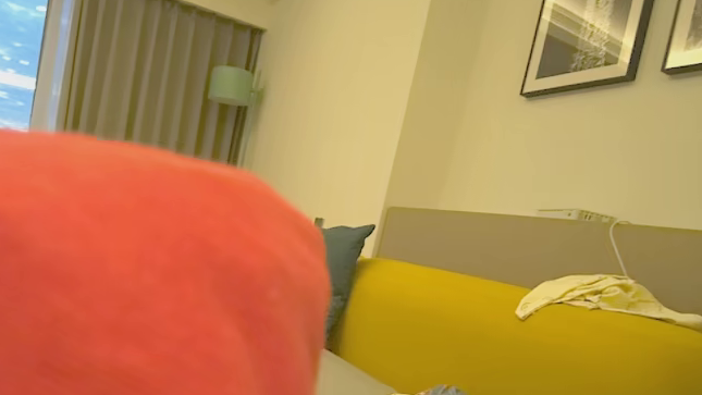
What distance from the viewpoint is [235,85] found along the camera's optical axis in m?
3.731

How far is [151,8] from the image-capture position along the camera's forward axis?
142.62 inches

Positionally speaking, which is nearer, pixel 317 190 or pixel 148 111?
pixel 317 190

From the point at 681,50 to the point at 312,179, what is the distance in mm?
1613

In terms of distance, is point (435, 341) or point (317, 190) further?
point (317, 190)

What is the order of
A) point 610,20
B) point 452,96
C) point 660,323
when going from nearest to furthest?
1. point 660,323
2. point 610,20
3. point 452,96

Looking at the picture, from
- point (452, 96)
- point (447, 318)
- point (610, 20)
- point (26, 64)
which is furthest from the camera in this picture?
point (26, 64)

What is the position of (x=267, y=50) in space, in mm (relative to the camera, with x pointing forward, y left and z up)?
(3884, 592, 1025)

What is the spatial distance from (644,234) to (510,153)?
82.9cm

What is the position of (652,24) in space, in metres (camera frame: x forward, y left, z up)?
(1.782, -0.837, 0.482)

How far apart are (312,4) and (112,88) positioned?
141.9 cm

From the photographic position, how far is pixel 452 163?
236.8 centimetres

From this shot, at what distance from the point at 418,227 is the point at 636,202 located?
2.026 feet

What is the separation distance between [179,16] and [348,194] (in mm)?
2080

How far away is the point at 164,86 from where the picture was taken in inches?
145.17

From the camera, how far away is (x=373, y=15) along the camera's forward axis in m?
2.698

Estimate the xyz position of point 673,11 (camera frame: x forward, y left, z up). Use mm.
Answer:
(1739, -868, 504)

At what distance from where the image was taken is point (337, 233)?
5.949 feet

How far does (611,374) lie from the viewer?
3.337 ft

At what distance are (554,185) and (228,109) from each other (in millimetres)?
2597

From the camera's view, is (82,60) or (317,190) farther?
(82,60)

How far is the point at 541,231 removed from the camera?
1544mm

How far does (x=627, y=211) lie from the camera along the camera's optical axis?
168.2 centimetres
